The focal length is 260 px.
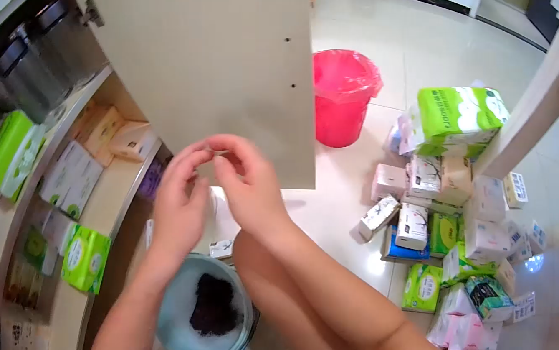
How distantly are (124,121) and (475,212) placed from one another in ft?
3.048

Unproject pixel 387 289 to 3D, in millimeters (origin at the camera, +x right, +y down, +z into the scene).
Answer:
(315, 338, 658)

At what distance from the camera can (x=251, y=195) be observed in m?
0.257

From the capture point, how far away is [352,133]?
33.36 inches

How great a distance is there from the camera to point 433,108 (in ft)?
1.680

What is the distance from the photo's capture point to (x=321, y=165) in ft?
3.072

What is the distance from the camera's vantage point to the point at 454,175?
0.589m

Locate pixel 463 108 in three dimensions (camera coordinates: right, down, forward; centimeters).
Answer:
(44.3, -16.4, 49.1)

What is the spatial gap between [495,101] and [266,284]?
0.688 m

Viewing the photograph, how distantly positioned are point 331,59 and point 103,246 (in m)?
0.843

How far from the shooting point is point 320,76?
82.7 centimetres

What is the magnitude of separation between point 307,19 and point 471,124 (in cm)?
45.6

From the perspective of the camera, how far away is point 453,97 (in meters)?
0.503

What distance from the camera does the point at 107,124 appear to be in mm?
536

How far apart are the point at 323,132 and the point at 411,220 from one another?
0.420 metres

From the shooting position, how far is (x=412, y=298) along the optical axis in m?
0.578

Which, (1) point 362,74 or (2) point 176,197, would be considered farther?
(1) point 362,74

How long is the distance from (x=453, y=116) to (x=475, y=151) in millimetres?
167

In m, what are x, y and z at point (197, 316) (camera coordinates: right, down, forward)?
(-0.221, 0.366, 0.575)
